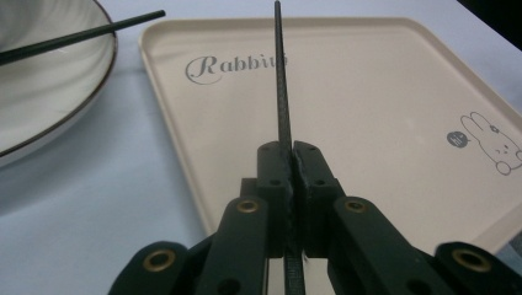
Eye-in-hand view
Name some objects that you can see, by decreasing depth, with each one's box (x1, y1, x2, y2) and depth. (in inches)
- beige rectangular tray: [140, 18, 522, 253], 10.0 in
- white plate: [0, 0, 117, 166], 6.3 in

